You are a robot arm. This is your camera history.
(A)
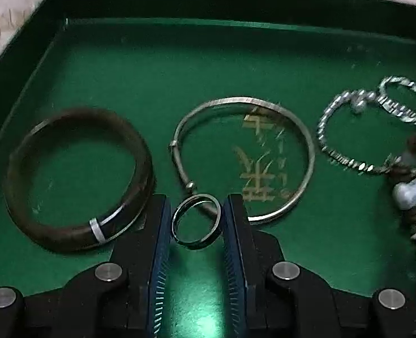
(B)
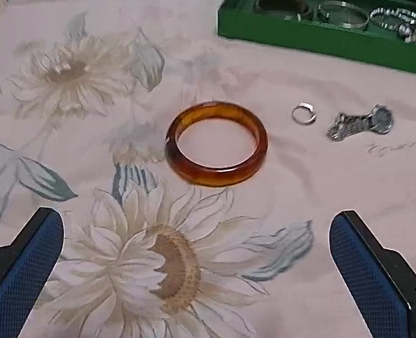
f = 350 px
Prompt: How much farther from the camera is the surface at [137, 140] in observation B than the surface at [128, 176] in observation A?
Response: 9.6 cm

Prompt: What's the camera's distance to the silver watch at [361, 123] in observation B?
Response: 26.8 cm

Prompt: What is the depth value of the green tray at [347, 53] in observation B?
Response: 32.3 cm

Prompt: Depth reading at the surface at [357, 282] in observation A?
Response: 13.6 cm

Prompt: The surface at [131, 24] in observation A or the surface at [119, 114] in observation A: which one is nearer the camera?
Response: The surface at [119, 114] in observation A

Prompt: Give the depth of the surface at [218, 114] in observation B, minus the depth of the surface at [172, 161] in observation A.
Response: 10.6 cm

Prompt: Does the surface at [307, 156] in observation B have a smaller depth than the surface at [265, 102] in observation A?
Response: No

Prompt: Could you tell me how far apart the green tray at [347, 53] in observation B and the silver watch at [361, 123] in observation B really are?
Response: 9.7 cm

